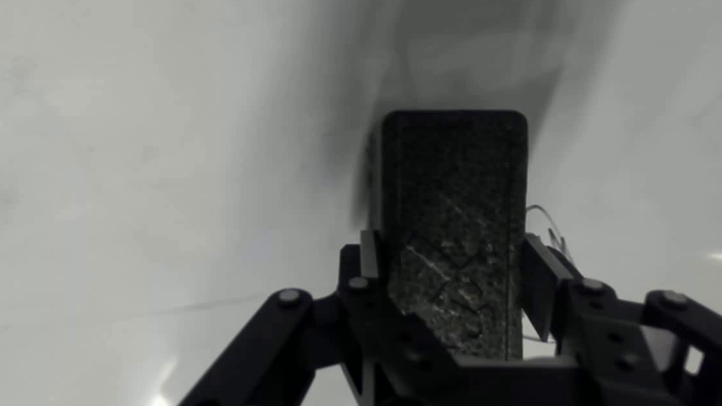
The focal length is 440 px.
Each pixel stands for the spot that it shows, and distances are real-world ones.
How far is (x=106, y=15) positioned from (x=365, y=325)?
142mm

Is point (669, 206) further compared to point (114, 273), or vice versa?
point (669, 206)

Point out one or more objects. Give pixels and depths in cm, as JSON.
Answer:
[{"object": "eraser", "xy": [455, 177], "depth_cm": 15.4}]

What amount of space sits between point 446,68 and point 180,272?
0.138 meters

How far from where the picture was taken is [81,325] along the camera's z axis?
155 mm

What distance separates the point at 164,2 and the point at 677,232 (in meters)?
0.262

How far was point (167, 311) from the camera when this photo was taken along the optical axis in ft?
0.532

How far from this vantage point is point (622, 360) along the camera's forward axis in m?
0.087

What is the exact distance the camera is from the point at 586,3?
215mm

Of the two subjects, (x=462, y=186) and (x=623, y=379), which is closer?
(x=623, y=379)

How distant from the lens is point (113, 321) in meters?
0.157

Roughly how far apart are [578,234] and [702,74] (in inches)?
4.56

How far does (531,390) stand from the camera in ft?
0.283

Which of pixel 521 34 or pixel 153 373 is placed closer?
pixel 153 373

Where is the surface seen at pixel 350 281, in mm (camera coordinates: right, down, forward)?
(-3, 22, 127)

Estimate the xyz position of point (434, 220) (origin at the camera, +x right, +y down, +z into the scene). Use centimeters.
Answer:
(2.6, 0.6, 15.4)

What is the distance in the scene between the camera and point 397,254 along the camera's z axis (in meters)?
0.154

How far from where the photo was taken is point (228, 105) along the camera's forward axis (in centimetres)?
16.8
